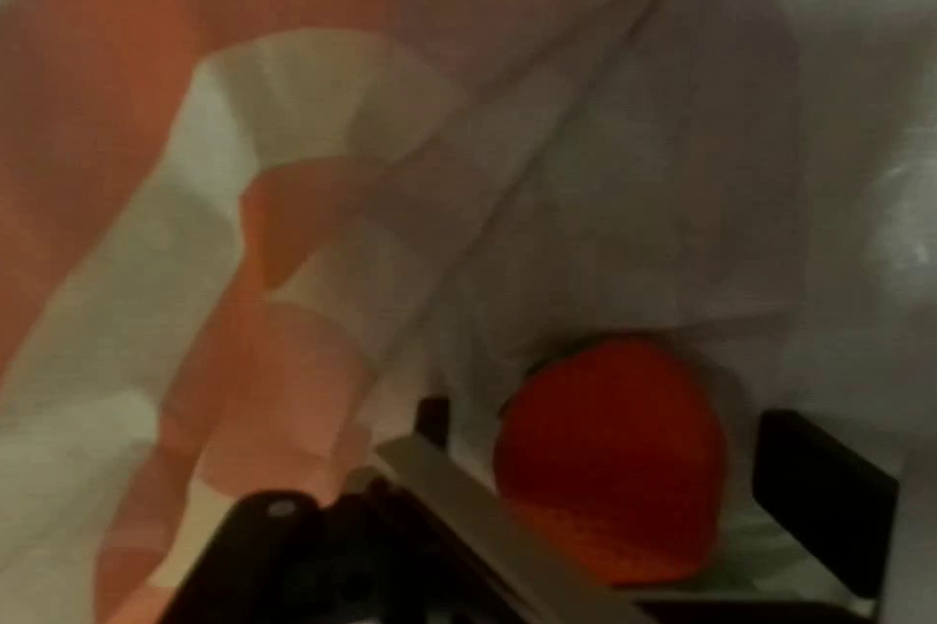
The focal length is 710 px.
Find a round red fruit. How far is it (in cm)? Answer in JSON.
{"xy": [612, 456], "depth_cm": 13.6}
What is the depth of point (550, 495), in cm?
13.8
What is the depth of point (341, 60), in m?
0.13
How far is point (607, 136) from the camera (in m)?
0.13
